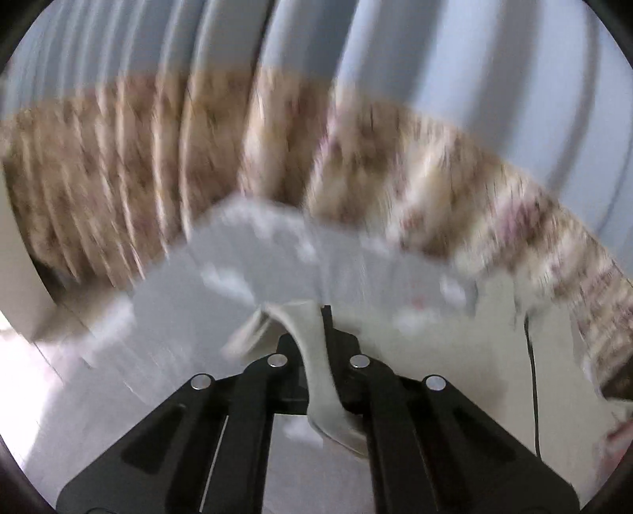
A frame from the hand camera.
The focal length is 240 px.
How much more distant from the viewpoint is point column 355, row 229 than point column 373, row 264? Use mm. Roughly is fine. Just the number. 187
Guess how far point column 215, row 216 is from the lens. Use mm. Roughly is fine. Just the number. 396
Along the viewing direction, how far away is point column 247, row 318? Use mm. Roughly is fine. Just the number. 254
Does point column 206, row 92 appear deeper in the image than point column 319, row 462? yes
